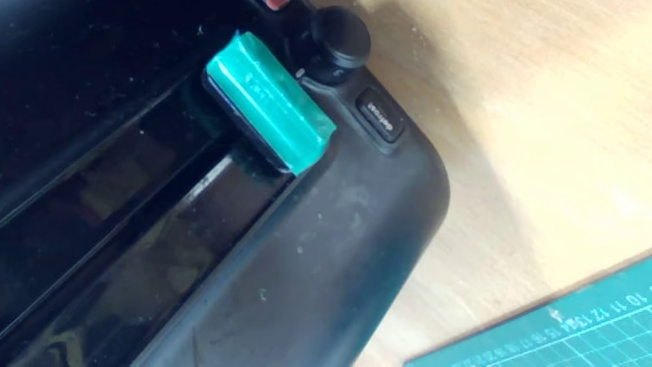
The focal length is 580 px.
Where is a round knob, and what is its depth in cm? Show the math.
Location: (335, 41)
Edge pixels: (313, 79), (354, 14)
Apparent span = sqrt((354 - 313)**2 + (79 - 14)**2) = 77 px
Physical span ~ 3.9 cm
Distance from the camera = focal length * physical span / apparent span = 580 * 3.9 / 77 = 29.4 cm
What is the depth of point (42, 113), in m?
0.209
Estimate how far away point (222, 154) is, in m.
0.238
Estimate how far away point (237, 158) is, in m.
0.241
